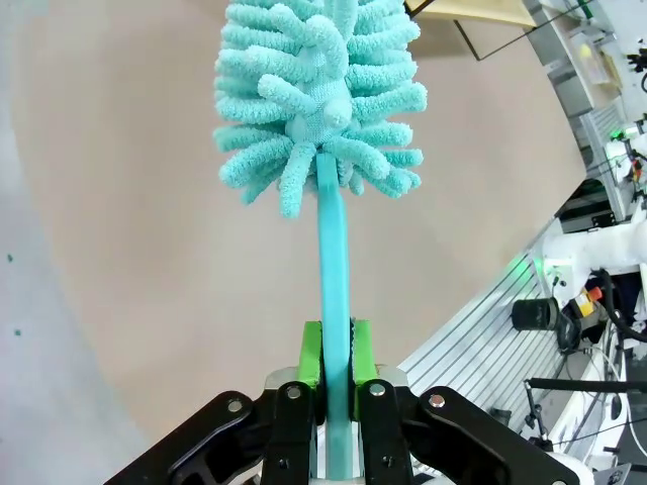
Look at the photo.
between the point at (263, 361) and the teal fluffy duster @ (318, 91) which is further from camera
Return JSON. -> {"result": "point at (263, 361)"}
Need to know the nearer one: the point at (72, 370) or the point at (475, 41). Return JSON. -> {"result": "point at (72, 370)"}
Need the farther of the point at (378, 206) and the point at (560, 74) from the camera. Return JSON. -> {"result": "point at (560, 74)"}
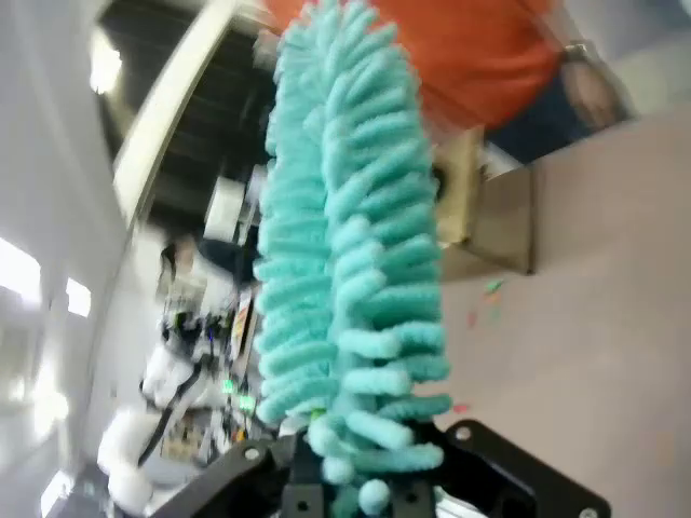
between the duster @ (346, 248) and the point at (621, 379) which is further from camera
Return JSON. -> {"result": "point at (621, 379)"}
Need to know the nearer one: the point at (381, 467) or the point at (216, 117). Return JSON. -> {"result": "point at (381, 467)"}
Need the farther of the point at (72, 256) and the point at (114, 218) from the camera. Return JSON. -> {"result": "point at (114, 218)"}
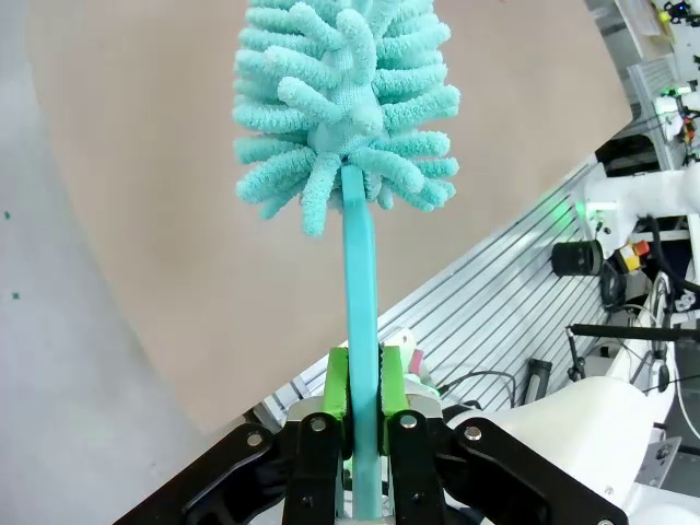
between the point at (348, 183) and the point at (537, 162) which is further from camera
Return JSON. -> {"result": "point at (537, 162)"}
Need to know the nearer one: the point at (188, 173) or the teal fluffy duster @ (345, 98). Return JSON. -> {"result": "teal fluffy duster @ (345, 98)"}
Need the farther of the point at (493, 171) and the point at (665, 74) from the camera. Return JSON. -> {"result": "point at (665, 74)"}
